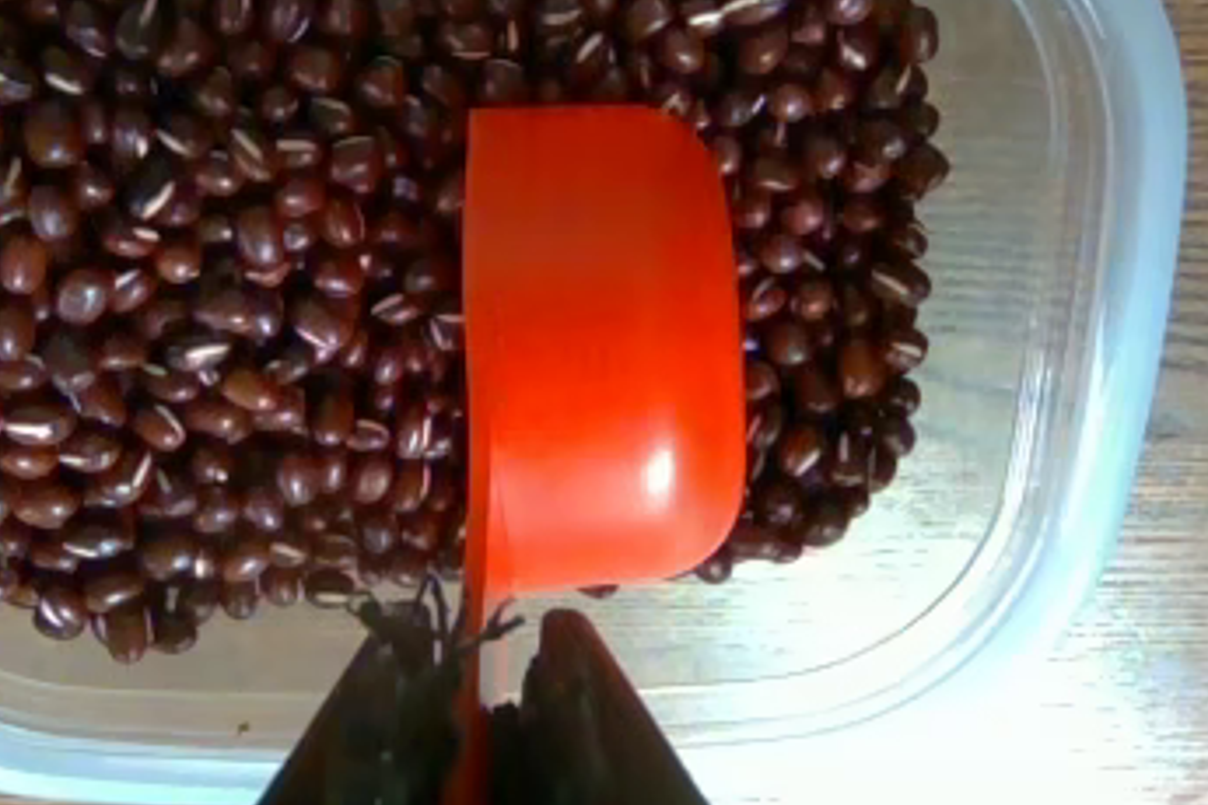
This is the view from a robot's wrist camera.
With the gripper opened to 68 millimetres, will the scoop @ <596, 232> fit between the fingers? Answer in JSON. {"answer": true}
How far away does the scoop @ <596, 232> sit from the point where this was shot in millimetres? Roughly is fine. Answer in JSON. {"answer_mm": 120}
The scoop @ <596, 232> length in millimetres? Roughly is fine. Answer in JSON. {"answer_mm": 51}
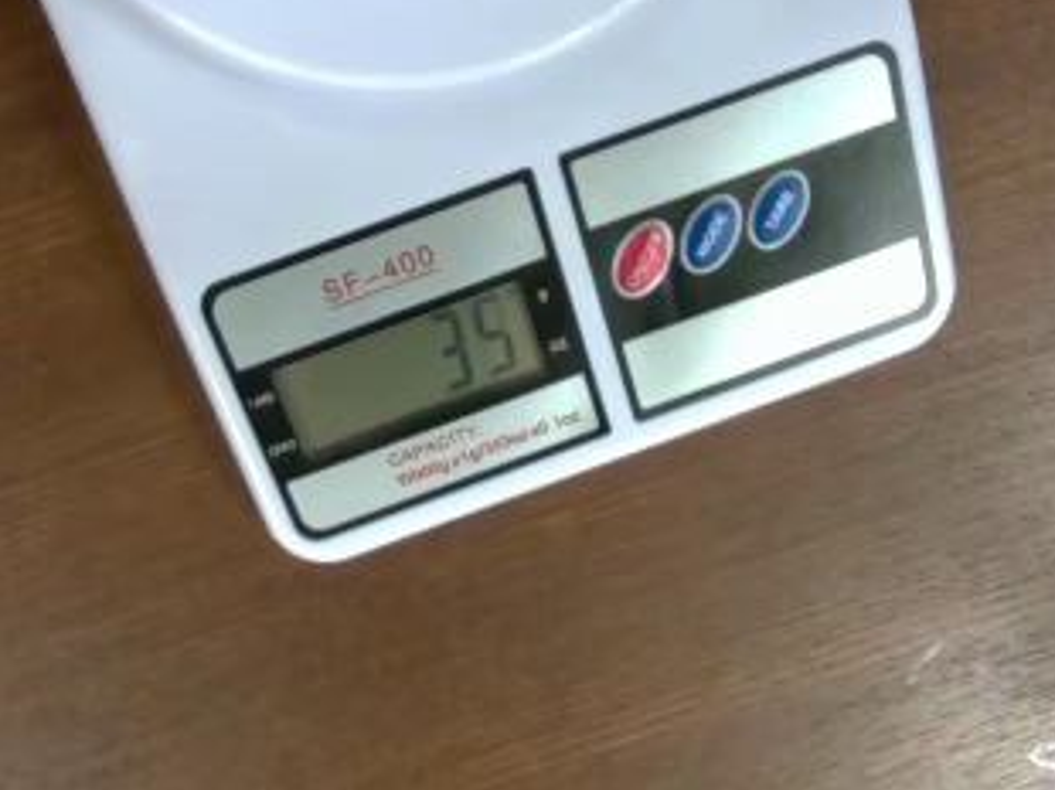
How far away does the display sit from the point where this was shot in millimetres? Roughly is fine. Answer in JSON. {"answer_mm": 221}
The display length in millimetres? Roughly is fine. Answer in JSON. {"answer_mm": 52}
